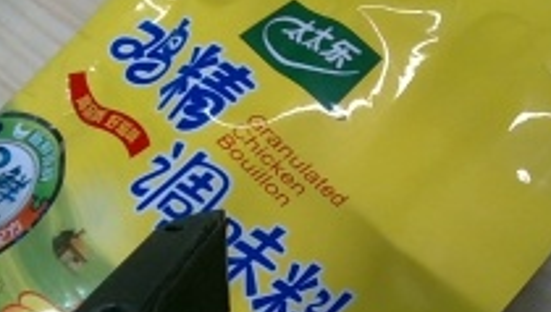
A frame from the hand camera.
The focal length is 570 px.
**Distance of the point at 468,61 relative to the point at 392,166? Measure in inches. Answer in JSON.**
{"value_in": 1.2}

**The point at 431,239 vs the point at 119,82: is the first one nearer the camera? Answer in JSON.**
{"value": true}

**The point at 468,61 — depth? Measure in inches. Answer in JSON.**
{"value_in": 4.9}

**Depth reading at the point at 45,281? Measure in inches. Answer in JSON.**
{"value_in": 5.3}

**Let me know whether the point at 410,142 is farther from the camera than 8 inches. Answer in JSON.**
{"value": false}

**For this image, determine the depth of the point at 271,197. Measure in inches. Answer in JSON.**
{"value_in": 5.2}

